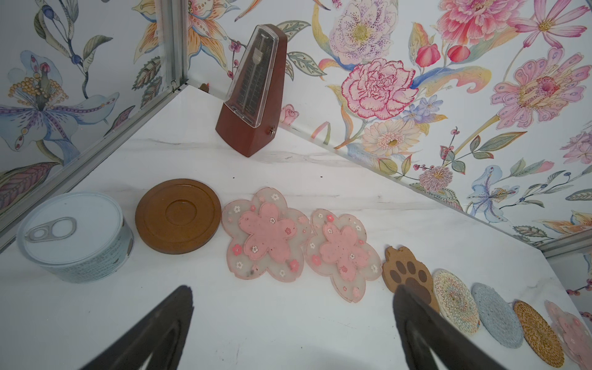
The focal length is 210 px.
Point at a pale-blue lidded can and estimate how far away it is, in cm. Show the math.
Pixel: (75, 237)
Endpoints: (54, 197), (96, 280)
Span in pixels = √((96 − 54)² + (280 − 197)²) = 93 px
Real span ≈ 9.2 cm
Distance from the camera = focal length × real span ÷ span in pixels = 210 × 9.2 ÷ 93 = 20.8 cm
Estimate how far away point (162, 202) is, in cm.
29.9
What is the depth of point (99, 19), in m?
0.301
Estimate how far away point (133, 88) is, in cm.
41.3
